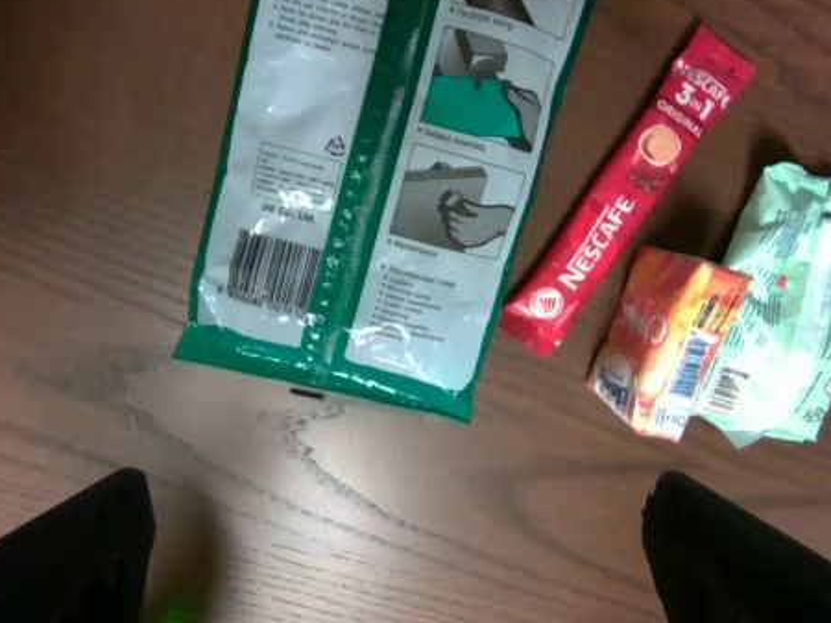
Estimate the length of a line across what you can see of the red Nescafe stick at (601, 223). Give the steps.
True span ≈ 15.4 cm
Endpoints: (519, 338), (728, 47)
Span in the image = √((728 - 519)² + (338 - 47)²) = 358 px
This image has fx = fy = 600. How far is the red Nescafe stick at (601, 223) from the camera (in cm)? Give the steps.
Distance from the camera = focal length × true span / span in the image = 600 × 15.4 / 358 = 25.8 cm
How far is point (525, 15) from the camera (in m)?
0.237
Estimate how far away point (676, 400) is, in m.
0.242
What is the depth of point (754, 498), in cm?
31.5
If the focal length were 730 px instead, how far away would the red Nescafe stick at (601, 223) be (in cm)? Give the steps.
Distance from the camera = focal length × true span / span in the image = 730 × 15.4 / 358 = 31.4 cm
